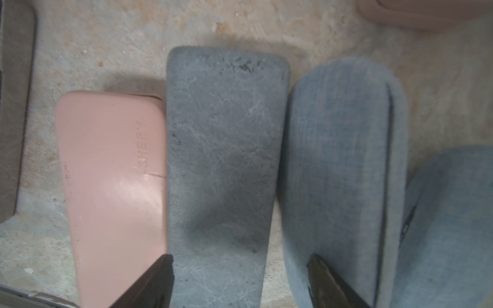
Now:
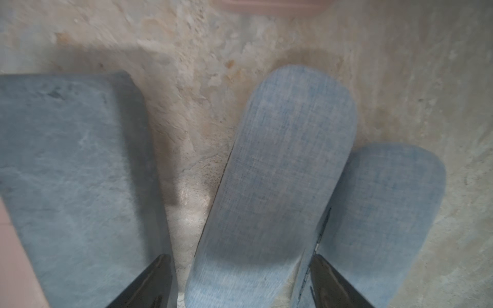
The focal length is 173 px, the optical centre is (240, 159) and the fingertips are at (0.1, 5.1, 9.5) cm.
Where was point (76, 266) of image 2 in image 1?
[207, 222]
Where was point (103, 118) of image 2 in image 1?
[276, 91]
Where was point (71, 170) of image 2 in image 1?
[235, 133]
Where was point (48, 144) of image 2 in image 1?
[224, 108]
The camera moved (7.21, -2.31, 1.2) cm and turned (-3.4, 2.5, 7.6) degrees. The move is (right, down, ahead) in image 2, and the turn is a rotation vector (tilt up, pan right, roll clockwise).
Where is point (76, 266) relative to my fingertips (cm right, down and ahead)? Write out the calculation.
In image 1: (207, 222)
Lens distortion: small
Without the rotation = (207, 222) rotated by (3.4, -2.5, -7.6) degrees = (208, 215)
Shift in x = 208 − 76 = 132 px
Pixels from centre = 208 − 240 = -32 px
Depth = (focal length × move right − pixels from centre × move ahead) ÷ shift = (173 × 7.21 − (-32) × 1.2) ÷ 132 = (1247.33 − (-38.4)) ÷ 132 = 1285.73 ÷ 132 = 9.7 cm
Right of the camera ≈ -9.2 cm
Down from the camera ≈ 5.6 cm
Offset = (right, down, depth) − fingertips = (-9.2, 5.6, 9.7) − (0.1, 5.1, 9.5) = (-9.3, 0.5, 0.2) cm
Would closing now pinch that exact spot? no
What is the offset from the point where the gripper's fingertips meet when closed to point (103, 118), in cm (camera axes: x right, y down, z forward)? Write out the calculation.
In image 1: (276, 91)
Lens distortion: small
Without the rotation = (276, 91) rotated by (3.4, -2.5, -7.6) degrees = (259, 76)
Shift in x = 259 − 103 = 156 px
Pixels from centre = 259 − 240 = 19 px
Depth = (focal length × move right − pixels from centre × move ahead) ÷ shift = (173 × 7.21 − 19 × 1.2) ÷ 156 = (1247.33 − 22.8) ÷ 156 = 1224.53 ÷ 156 = 7.8 cm
Right of the camera = (x − centre x) × depth ÷ focal length = (103 − 240) × 7.8 ÷ 173 = -6.2 cm
Down from the camera = (y − centre y) × depth ÷ focal length = (118 − 159) × 7.8 ÷ 173 = -1.8 cm
Offset = (right, down, depth) − fingertips = (-6.2, -1.8, 7.8) − (0.1, 5.1, 9.5) = (-6.3, -6.9, -1.7) cm
Would closing now pinch that exact spot? no
